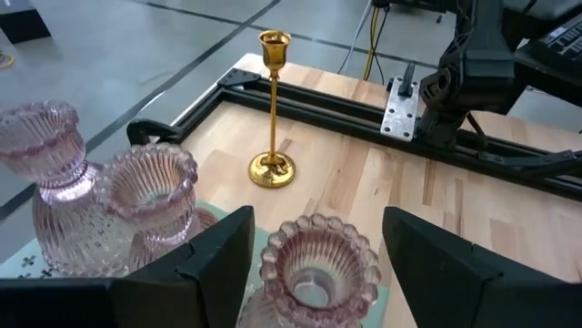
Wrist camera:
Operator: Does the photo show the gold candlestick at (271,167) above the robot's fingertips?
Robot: Yes.
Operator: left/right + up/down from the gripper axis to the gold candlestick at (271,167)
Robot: The in-plane displacement from the gripper axis to the gold candlestick at (271,167) amounts to 1.7 inches to the left and 3.4 inches down.
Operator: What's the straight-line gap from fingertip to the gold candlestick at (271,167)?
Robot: The fingertips are 12.2 inches from the gold candlestick at (271,167).
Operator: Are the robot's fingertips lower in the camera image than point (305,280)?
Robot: No.
